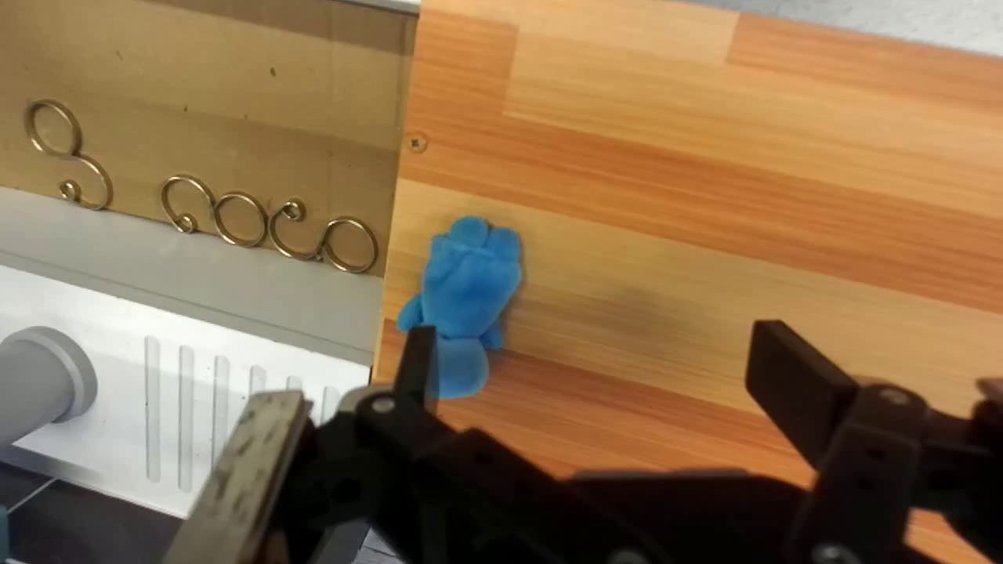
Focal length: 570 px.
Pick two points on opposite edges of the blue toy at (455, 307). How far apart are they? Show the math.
Real size ≈ 3.9 cm
Endpoints: (418, 291), (502, 328)
Apparent size = √((502 − 418)² + (328 − 291)²) = 92 px
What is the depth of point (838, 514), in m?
0.076
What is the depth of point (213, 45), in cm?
31.9
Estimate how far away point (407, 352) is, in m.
0.138
